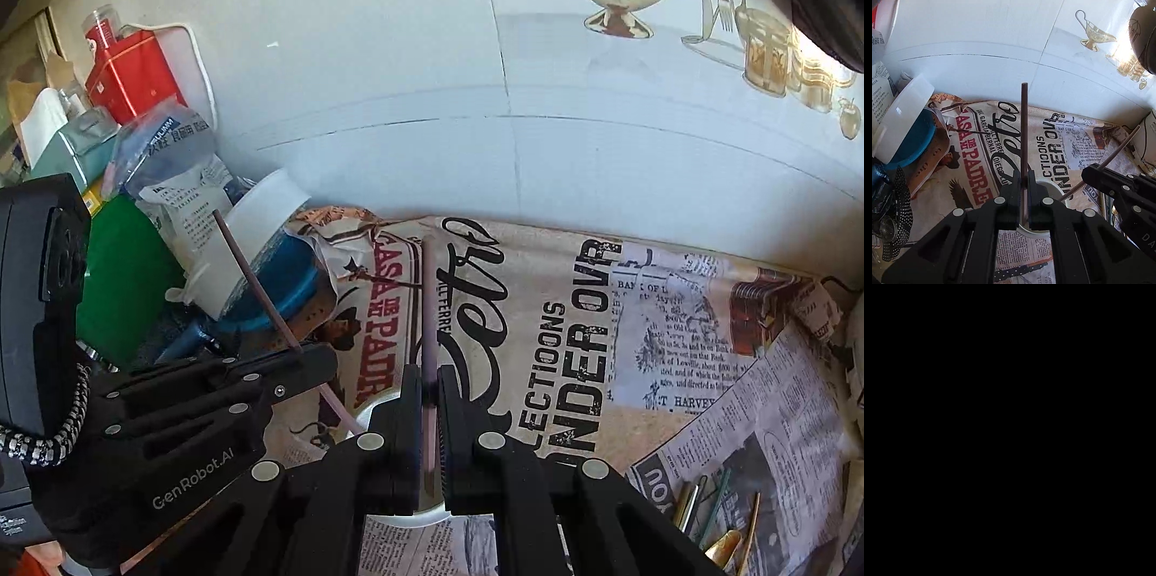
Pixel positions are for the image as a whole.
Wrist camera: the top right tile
Judging from the image, how far is point (x=1067, y=55) from the chopstick at (x=1024, y=131) (mm)? Format: JSON
=> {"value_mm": 237}
From the camera's point of view, which is nearer: the white cup at (x=1055, y=190) or the chopstick at (x=1024, y=131)? Format: JSON
=> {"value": "chopstick"}
i need the depth for point (x=1076, y=38)
[mm] Format: JSON
=> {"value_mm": 198}
Depth estimate for point (x=1050, y=66), please. [mm] Format: JSON
=> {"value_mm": 261}
Based on this photo, what's the distance between point (x=1013, y=127) and point (x=1076, y=38) (mm)? Format: JSON
=> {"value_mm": 277}
distance from camera to point (x=1067, y=55) (mm)? Format: JSON
=> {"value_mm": 237}
distance from camera to point (x=1106, y=133) (mm)? Format: JSON
=> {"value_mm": 454}
